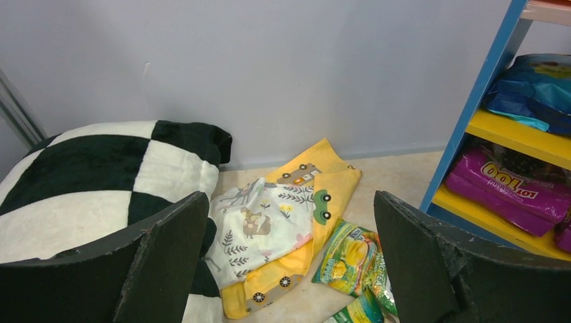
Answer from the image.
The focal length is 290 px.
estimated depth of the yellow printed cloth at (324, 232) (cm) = 54.1
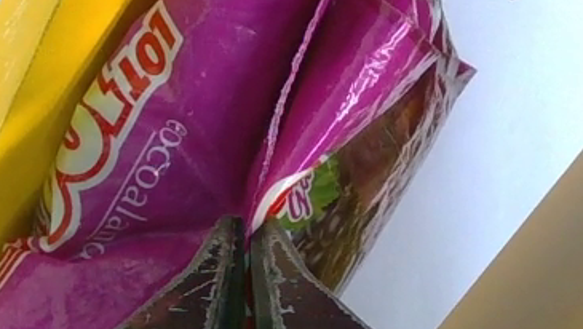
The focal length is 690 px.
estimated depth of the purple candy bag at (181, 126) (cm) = 12.8
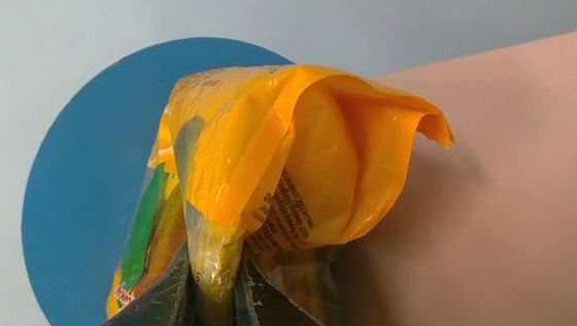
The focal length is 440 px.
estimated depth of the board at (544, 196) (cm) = 13.2
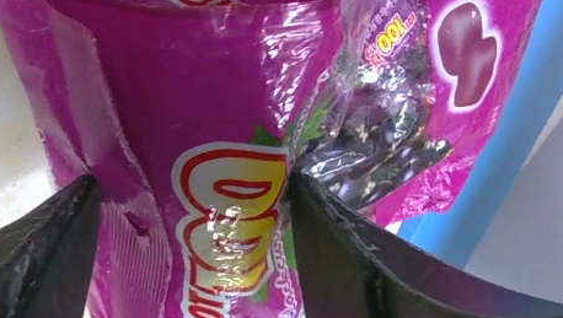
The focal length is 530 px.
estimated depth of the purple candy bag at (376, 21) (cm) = 13.2
